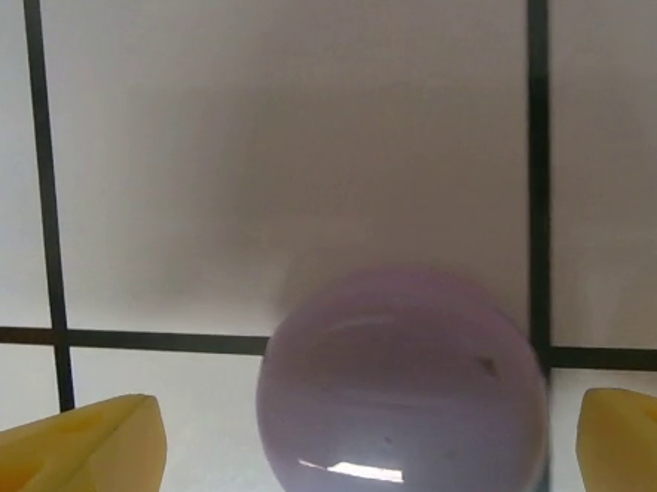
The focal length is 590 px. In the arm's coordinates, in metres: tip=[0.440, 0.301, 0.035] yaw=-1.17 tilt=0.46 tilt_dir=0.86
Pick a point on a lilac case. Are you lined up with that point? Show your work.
Lilac case: pixel (403, 416)
Spot straight below the gripper: (369, 421)
Offset right in the picture ~ 0.006 m
Offset up in the picture ~ 0.001 m
Picture right, in the arm's axes = (cos(yaw), sin(yaw)) = (cos(-1.17), sin(-1.17)) = (0.390, -0.921)
Picture up, in the arm's axes = (-sin(yaw), cos(yaw)) = (0.921, 0.390)
Move = offset right * picture right + offset up * picture up = 0.006 * (0.390, -0.921) + 0.001 * (0.921, 0.390) = (0.003, -0.005) m
Goal = tip + move = (0.440, 0.301) + (0.003, -0.005) = (0.443, 0.296) m
Distance to move = sqrt(0.003**2 + (-0.005)**2) = 0.006 m
Lined up (within 0.02 m)? 0.006 < 0.02, so yes
